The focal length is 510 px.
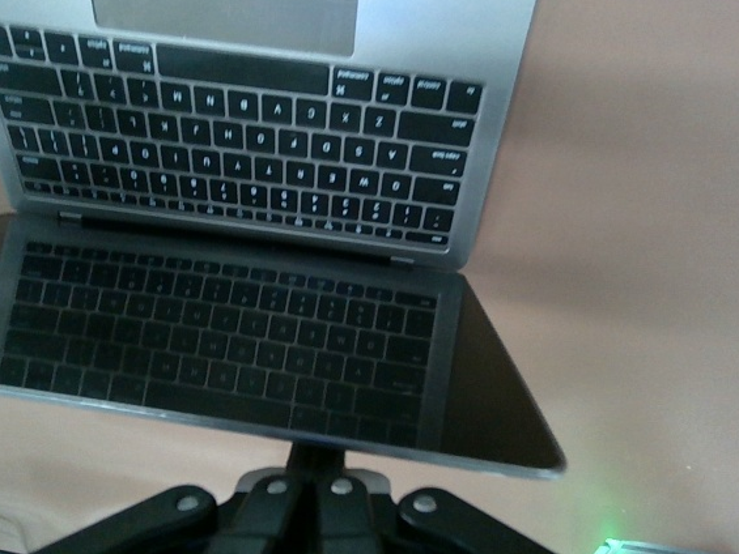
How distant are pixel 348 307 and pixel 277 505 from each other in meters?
0.134

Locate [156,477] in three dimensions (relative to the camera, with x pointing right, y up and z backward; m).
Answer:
(-0.214, -0.202, -0.505)

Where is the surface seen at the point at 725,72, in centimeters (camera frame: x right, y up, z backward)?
(18.2, 10.5, -25.9)

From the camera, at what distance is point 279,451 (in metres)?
0.464

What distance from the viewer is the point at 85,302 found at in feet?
0.663

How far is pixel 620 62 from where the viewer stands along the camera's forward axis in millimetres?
259

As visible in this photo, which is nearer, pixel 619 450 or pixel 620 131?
pixel 620 131

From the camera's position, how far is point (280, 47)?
258mm

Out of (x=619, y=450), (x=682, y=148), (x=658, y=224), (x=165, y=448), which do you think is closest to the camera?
(x=682, y=148)

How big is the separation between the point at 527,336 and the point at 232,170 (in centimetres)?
23.1

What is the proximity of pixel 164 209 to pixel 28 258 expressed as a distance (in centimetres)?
9.1

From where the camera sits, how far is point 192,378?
15.9cm

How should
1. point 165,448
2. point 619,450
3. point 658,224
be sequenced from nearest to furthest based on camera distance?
point 658,224 → point 619,450 → point 165,448

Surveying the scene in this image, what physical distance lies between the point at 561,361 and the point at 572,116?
182 mm

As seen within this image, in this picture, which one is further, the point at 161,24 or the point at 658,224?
the point at 658,224

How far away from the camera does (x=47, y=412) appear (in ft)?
1.507

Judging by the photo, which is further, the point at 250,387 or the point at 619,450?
the point at 619,450

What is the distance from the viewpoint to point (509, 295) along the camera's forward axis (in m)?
0.346

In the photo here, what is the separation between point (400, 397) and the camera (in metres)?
0.166

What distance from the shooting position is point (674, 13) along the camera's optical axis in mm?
245

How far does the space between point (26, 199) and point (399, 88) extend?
0.252 meters

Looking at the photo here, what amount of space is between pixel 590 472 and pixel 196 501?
0.425m

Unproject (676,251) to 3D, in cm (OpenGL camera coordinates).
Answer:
(19.2, 1.6, -31.8)
